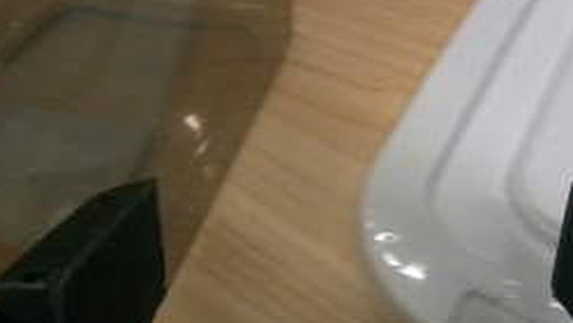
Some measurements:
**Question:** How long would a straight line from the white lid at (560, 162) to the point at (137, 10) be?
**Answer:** 17.7 cm.

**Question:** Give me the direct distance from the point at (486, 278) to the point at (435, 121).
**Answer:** 5.0 cm.

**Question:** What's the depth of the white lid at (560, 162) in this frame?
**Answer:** 13.3 cm.

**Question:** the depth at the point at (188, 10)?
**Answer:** 21.7 cm.

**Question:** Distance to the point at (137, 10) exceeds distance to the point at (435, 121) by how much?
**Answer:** 7.7 cm.

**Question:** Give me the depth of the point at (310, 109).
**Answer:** 17.2 cm.

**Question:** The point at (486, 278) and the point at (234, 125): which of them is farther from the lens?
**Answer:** The point at (234, 125).

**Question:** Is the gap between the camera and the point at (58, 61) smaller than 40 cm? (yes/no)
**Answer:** Yes.

